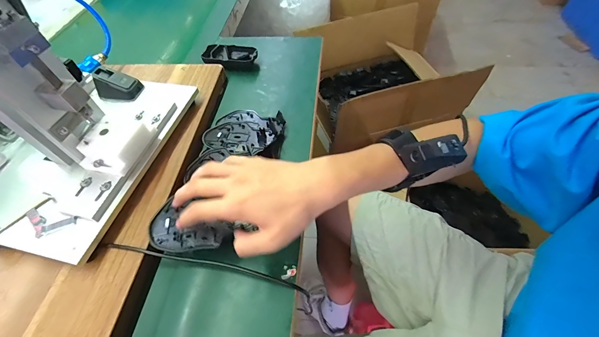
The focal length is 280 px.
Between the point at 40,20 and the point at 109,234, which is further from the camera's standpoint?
the point at 40,20

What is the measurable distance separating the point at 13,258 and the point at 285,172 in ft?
1.185

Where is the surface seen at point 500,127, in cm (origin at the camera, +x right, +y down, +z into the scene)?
(24.2, -4.9, 33.7)

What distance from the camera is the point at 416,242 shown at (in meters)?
0.502

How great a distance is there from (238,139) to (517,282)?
1.628ft

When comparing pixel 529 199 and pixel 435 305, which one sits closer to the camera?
pixel 529 199

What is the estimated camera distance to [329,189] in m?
0.284

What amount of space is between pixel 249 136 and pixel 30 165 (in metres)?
0.308

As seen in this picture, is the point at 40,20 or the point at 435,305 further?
the point at 40,20

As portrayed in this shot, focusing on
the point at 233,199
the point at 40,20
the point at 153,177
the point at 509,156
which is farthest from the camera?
the point at 40,20

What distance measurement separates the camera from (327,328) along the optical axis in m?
0.836

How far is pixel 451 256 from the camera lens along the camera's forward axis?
482 millimetres

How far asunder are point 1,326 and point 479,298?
61.5 centimetres

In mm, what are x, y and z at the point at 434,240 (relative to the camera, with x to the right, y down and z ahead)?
(242, 129, 502)

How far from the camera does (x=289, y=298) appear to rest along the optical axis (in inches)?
12.88

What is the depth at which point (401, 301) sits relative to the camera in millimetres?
511

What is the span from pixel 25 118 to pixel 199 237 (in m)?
0.227

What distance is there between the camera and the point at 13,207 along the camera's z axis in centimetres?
35.3

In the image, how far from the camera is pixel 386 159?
0.317m

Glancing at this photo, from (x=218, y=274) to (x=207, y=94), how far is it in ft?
1.015

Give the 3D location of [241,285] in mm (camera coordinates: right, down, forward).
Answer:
(-69, 140, 334)

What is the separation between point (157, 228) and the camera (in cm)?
34.2

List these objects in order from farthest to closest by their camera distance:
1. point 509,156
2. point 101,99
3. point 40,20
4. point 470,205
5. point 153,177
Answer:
point 470,205 → point 40,20 → point 101,99 → point 153,177 → point 509,156
